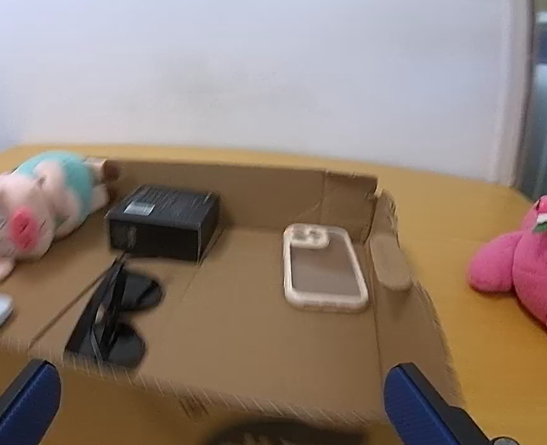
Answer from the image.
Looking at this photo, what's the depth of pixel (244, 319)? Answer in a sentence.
The z-distance from the camera to pixel (244, 319) is 30.5 centimetres.

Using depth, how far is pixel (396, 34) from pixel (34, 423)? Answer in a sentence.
The 3D distance between pixel (396, 34) and pixel (34, 423) comes to 93.8 centimetres.

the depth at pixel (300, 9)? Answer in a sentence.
Looking through the camera, pixel (300, 9) is about 79.5 centimetres away.

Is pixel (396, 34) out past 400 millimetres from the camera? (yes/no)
yes

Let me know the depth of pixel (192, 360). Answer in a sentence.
From the viewpoint of this photo, pixel (192, 360) is 25.6 centimetres away.

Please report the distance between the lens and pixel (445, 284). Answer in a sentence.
In this image, the depth of pixel (445, 284) is roughly 39.7 centimetres.

